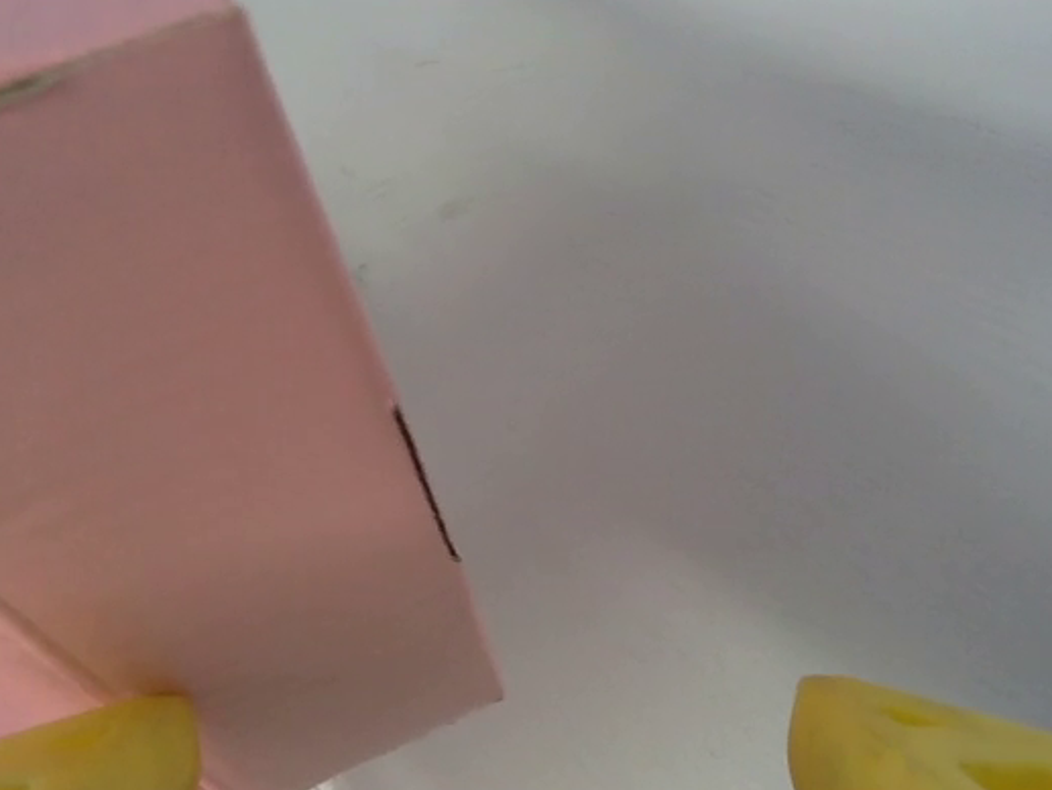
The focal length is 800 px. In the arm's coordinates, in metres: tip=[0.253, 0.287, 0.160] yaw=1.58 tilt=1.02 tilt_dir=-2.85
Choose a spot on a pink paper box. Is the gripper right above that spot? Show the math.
Pink paper box: at (119, 469)
Where the gripper would land: (712, 788)
Offset right in the image ≈ -0.015 m
Offset up in the image ≈ 0.016 m
Image right, in the arm's axes = (cos(yaw), sin(yaw)) = (cos(1.58), sin(1.58)) = (-0.009, 1.000)
Image up, in the arm's axes = (-sin(yaw), cos(yaw)) = (-1.000, -0.009)
Move = offset right × image right + offset up × image up = -0.015 × (-0.009, 1.000) + 0.016 × (-1.000, -0.009) = (-0.016, -0.015) m
Target = tip + move = (0.253, 0.287) + (-0.016, -0.015) = (0.237, 0.272) m
Distance to move = √((-0.016)² + (-0.015)²) = 0.022 m
Lined up (within 0.02 m)? 0.022 ≥ 0.02, so no
